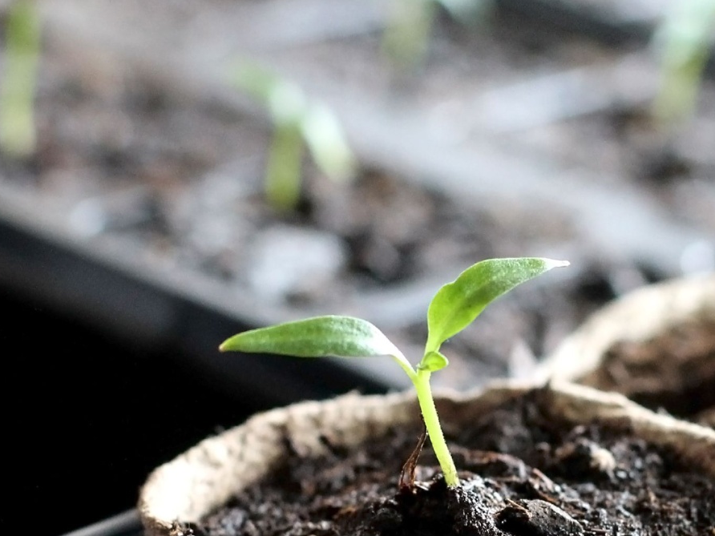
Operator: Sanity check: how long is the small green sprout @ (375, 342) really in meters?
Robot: 0.043 metres
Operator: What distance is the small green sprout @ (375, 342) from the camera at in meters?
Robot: 0.259 metres
